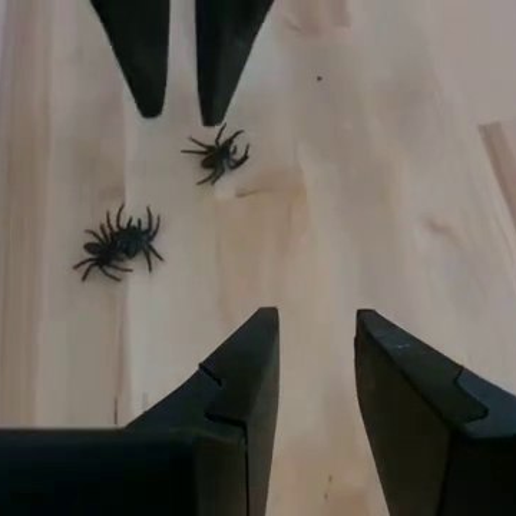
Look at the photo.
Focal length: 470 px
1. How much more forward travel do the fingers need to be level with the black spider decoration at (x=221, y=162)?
141 mm
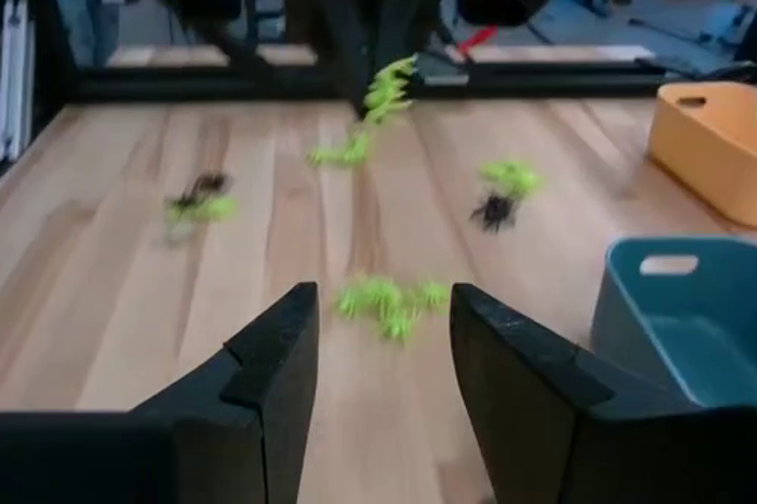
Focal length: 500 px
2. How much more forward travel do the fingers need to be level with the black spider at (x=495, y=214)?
269 mm
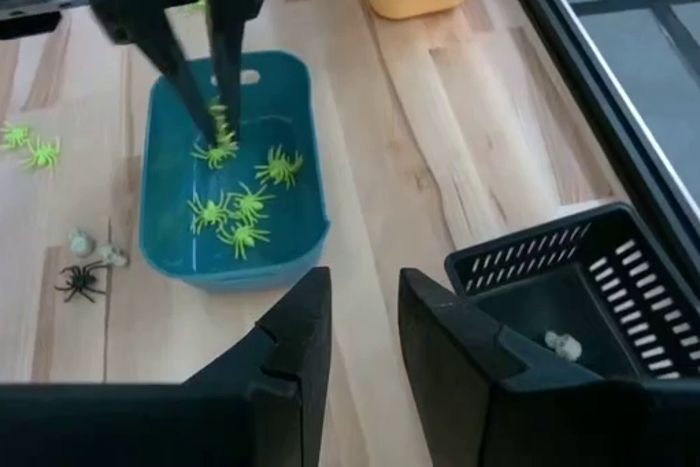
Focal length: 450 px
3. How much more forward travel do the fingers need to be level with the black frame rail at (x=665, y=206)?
172 mm
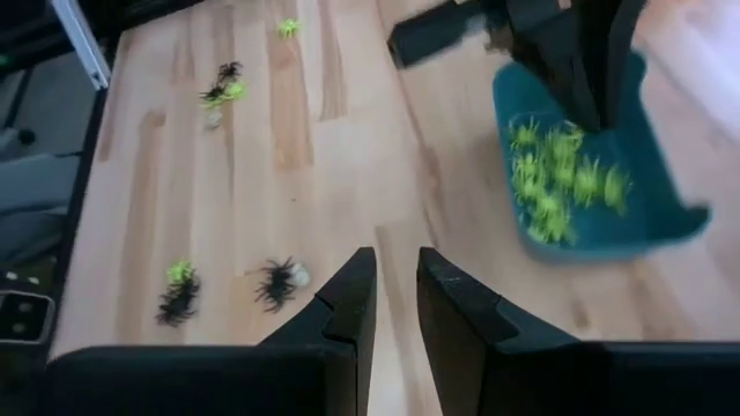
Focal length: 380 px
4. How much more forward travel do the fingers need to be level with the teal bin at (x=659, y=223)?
127 mm
